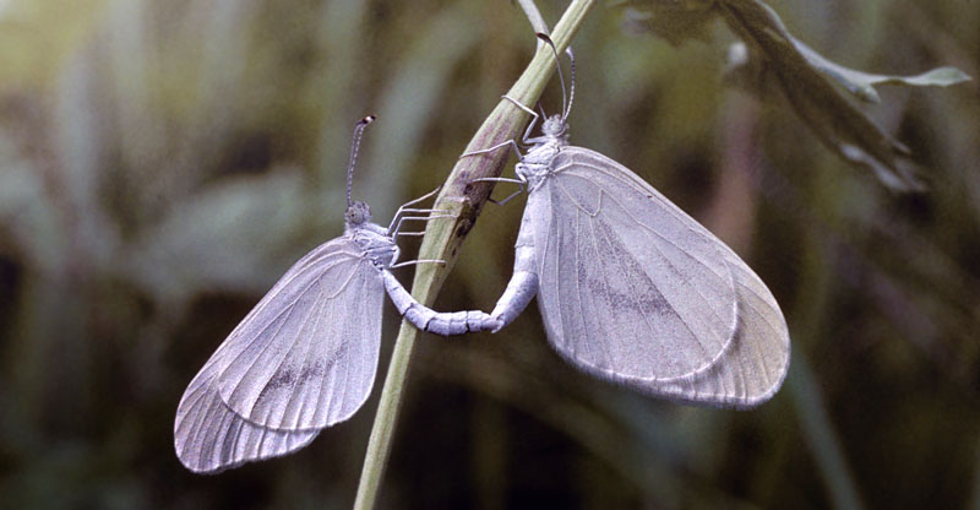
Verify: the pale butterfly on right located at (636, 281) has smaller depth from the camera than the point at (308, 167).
Yes.
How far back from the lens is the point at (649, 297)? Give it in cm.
It's about 6.5 cm away.
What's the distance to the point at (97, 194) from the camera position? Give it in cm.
Looks like 9.1 cm.
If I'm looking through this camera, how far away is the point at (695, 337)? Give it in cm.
I'd say 6.3 cm.
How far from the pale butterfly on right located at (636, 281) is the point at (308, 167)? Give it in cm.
Somewhere around 4.2 cm.
